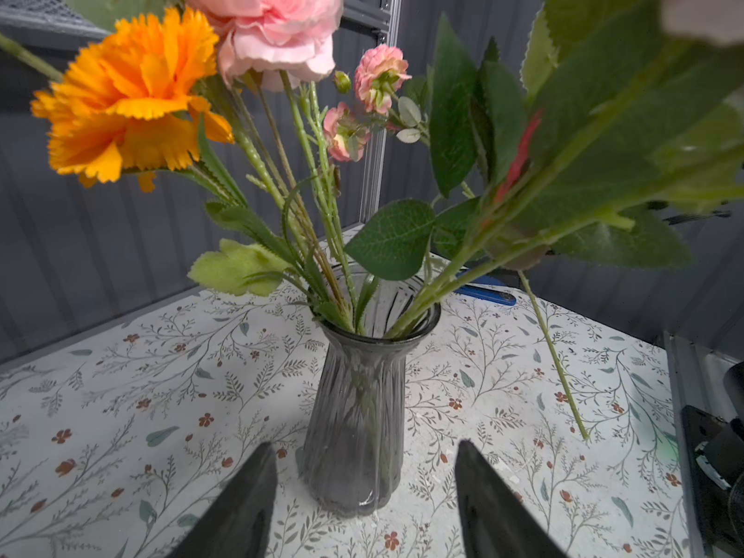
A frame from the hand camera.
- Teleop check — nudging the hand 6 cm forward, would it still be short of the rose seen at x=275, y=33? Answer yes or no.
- Yes.
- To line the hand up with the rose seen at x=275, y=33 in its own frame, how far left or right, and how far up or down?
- Left by 3.8 cm, then up by 11.5 cm.
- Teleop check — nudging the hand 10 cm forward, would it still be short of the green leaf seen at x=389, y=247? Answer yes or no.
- No.
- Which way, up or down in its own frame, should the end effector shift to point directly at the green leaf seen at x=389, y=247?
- Up.
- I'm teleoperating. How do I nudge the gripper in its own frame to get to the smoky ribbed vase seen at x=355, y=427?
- Left by 0.6 cm, then down by 13.1 cm, then forward by 11.6 cm.
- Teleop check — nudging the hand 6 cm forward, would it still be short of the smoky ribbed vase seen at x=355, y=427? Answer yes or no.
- Yes.
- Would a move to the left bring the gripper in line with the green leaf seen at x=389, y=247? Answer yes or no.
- No.
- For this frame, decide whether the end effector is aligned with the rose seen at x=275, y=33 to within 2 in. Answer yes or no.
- No.
